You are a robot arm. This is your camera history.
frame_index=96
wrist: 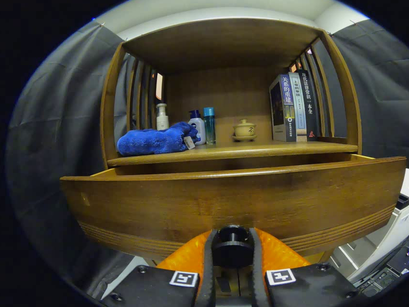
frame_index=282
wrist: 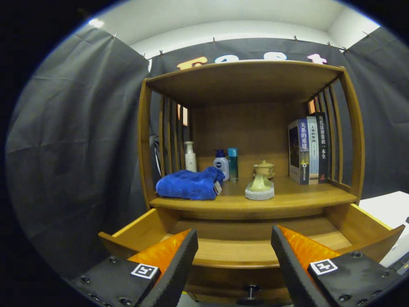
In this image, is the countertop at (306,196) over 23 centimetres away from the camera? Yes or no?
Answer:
Yes.
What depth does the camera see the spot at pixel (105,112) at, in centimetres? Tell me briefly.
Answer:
About 87 centimetres from the camera.
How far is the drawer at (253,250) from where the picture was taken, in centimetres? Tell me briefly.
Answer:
Looks like 28 centimetres.
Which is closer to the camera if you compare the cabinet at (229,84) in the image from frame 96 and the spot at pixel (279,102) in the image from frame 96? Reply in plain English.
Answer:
The spot at pixel (279,102) in the image from frame 96, by the look of it.
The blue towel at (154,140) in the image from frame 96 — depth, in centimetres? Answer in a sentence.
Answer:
I'd say 32 centimetres.
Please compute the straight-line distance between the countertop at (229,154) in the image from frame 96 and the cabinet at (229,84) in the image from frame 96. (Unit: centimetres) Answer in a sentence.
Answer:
They're about 46 centimetres apart.
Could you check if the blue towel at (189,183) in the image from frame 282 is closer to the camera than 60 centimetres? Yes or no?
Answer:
Yes.
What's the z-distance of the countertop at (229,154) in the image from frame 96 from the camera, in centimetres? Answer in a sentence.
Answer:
Its depth is about 26 centimetres.
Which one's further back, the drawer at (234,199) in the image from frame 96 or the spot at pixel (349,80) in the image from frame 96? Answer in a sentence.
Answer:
The spot at pixel (349,80) in the image from frame 96 is the more distant one.
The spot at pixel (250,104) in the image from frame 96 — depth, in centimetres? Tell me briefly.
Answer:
Maybe 58 centimetres.
